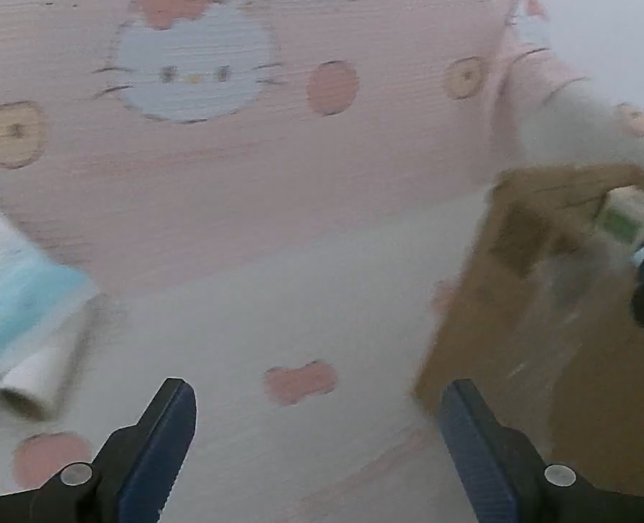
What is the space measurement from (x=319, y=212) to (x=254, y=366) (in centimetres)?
21.6

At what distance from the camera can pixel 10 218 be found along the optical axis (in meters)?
0.339

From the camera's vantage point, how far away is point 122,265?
397 millimetres

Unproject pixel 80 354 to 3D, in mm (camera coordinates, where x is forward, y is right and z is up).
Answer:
(314, -195, -74)

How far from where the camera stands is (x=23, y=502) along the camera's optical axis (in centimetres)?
6.5

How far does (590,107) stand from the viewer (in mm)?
450

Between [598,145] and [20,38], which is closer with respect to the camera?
[20,38]

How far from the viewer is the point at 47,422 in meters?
0.258

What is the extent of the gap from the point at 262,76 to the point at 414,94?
0.209m

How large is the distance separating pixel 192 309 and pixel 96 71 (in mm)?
242

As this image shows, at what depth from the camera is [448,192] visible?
0.592 meters

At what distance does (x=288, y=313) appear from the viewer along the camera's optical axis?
397mm

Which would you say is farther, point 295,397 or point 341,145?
point 341,145

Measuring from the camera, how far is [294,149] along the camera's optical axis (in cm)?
48.7

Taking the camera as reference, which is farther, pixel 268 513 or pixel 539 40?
pixel 539 40

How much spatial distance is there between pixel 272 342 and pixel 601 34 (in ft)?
2.069

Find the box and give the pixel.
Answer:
[622, 340]

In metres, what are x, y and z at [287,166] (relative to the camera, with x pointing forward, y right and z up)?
(0.486, -0.039, 0.105)
